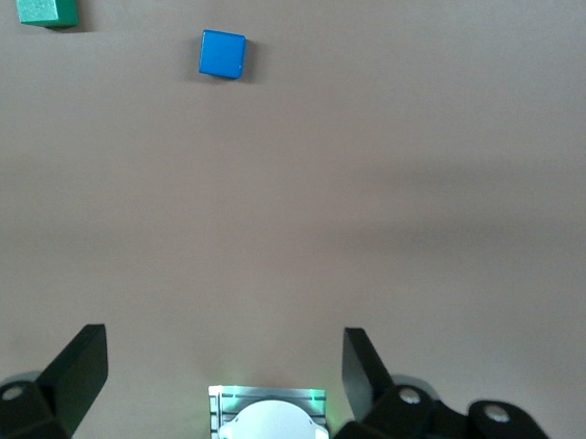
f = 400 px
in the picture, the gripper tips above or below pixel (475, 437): Above.
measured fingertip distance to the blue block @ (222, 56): 387 mm.
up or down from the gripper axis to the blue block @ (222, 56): Up.
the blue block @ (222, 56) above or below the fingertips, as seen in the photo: Above.
